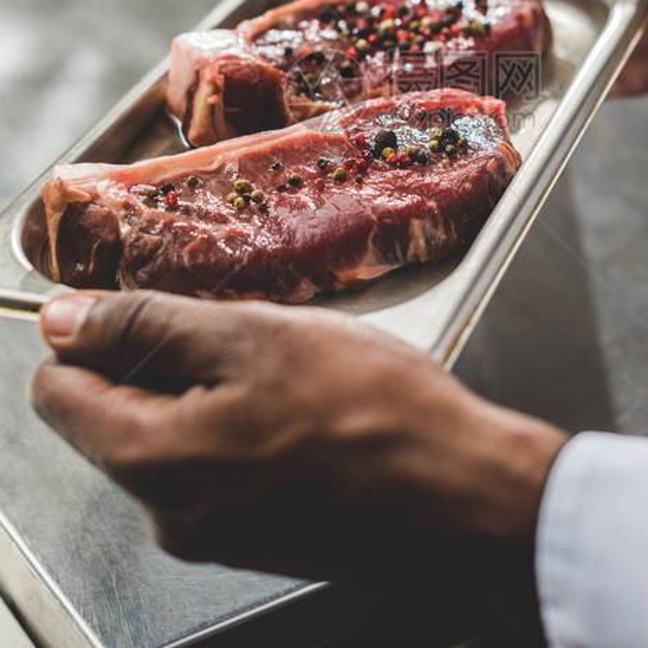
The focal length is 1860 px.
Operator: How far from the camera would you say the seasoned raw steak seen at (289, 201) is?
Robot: About 74.3 cm.
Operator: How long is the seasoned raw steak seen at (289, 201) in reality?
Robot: About 18.8 cm.
